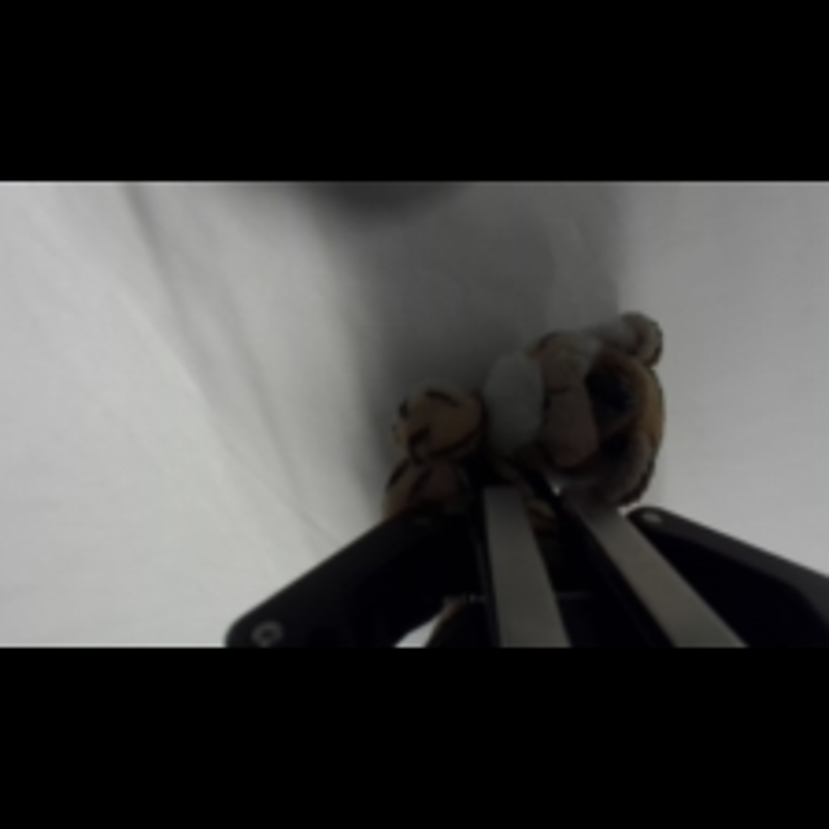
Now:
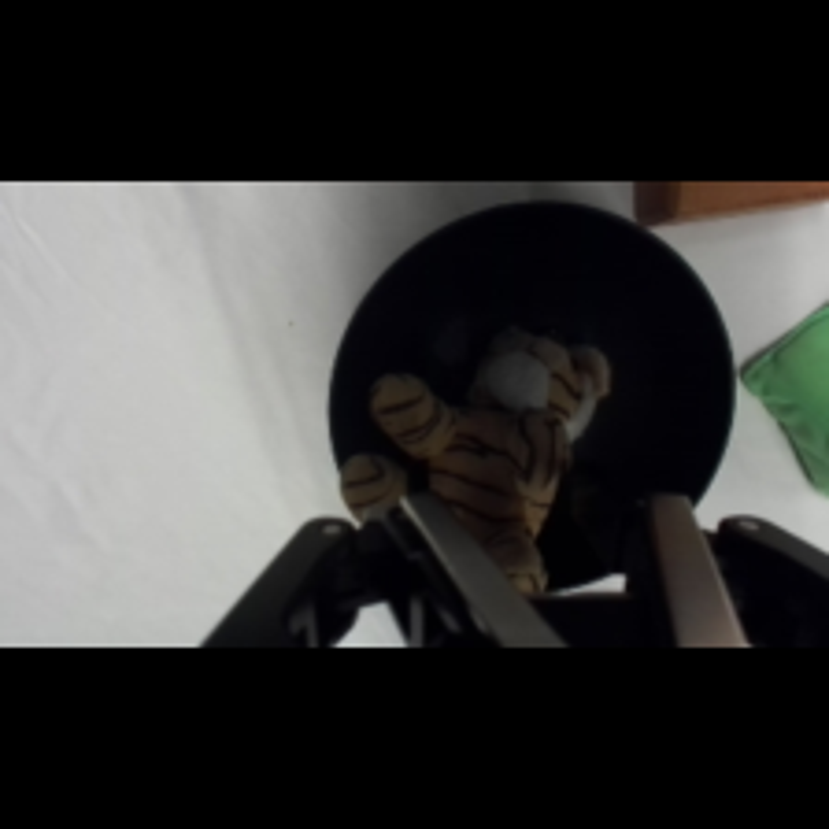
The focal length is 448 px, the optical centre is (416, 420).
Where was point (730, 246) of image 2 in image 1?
out of view
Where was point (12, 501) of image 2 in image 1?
out of view
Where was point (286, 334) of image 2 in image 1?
out of view
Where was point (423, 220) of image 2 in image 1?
out of view
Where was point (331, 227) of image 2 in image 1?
out of view
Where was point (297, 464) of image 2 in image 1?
out of view
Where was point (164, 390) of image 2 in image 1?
out of view
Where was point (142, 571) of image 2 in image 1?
out of view
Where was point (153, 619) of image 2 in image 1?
out of view
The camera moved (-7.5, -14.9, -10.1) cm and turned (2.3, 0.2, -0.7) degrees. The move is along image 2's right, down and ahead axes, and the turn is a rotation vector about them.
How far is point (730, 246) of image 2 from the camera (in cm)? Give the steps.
In image 1: out of view, so can't triangulate
Estimated depth ≈ 23.3 cm
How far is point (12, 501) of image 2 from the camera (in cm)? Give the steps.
In image 1: out of view, so can't triangulate
Estimated depth ≈ 28.7 cm
